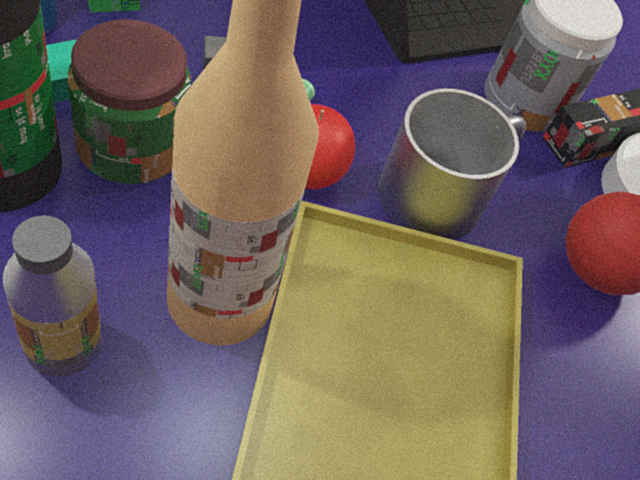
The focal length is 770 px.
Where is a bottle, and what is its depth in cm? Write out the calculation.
Location: (52, 298)
Opposite edges: (9, 306), (95, 285)
Size in pixels = √((95 - 9)² + (306 - 285)²) = 89 px
Real size ≈ 4.9 cm
Depth = focal length · real size / size in pixels = 770 · 4.9 / 89 = 42.4 cm
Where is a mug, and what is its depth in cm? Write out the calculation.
Location: (456, 146)
Opposite edges: (422, 231), (477, 95)
Size in pixels = √((477 - 422)² + (231 - 95)²) = 147 px
Real size ≈ 11.5 cm
Depth = focal length · real size / size in pixels = 770 · 11.5 / 147 = 60.2 cm
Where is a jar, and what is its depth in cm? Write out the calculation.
Location: (551, 57)
Opposite edges: (509, 35), (593, 77)
Size in pixels = √((593 - 509)² + (77 - 35)²) = 94 px
Real size ≈ 8.0 cm
Depth = focal length · real size / size in pixels = 770 · 8.0 / 94 = 65.5 cm
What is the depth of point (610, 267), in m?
0.576
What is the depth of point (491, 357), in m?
0.568
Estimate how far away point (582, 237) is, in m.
0.588
